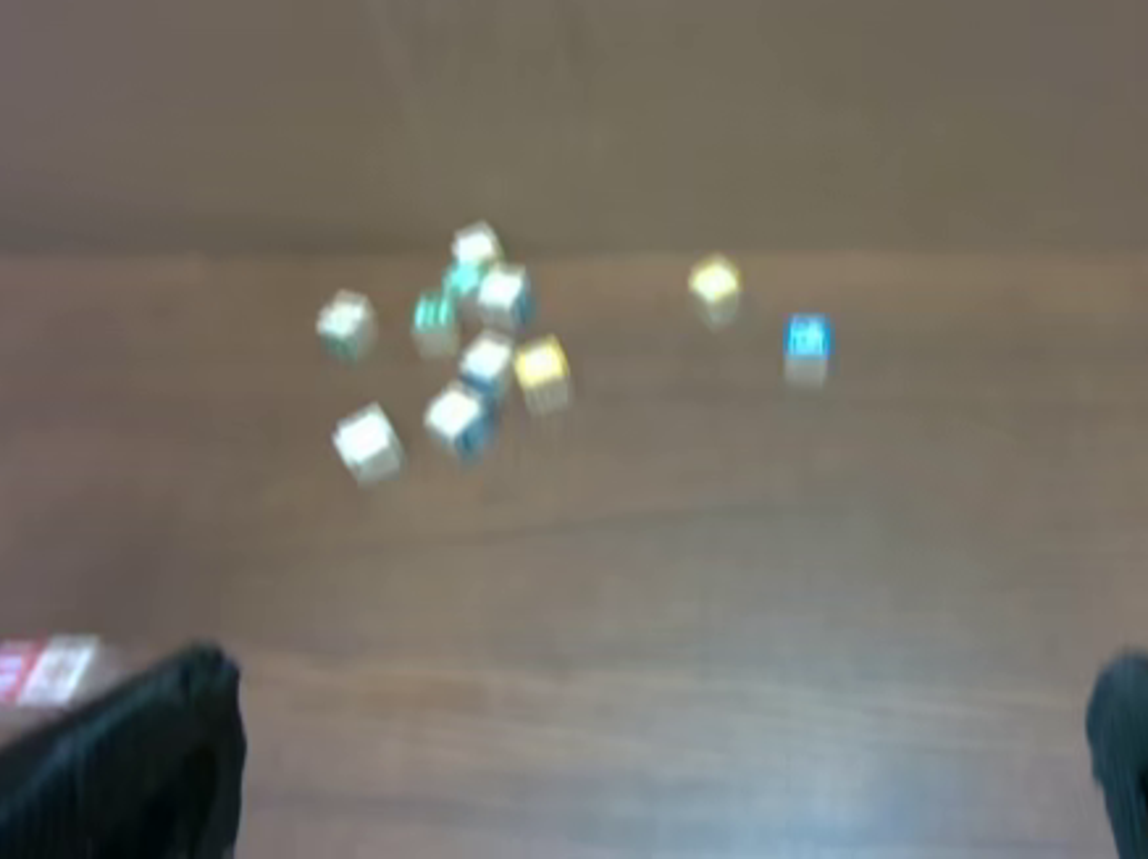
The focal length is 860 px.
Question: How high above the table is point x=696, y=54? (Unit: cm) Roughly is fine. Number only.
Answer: 17

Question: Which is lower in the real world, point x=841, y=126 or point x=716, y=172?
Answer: point x=716, y=172

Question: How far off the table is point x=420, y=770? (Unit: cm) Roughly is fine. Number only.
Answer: 0

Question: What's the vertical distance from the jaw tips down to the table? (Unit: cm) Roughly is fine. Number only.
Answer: 36

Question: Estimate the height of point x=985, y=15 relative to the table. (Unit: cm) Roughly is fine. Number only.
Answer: 19

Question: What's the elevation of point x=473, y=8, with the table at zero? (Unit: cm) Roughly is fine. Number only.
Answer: 21

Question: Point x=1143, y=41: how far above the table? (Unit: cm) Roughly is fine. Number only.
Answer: 16

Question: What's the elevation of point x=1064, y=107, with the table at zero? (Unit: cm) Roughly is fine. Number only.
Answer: 12

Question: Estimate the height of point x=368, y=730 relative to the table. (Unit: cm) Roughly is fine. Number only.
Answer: 0

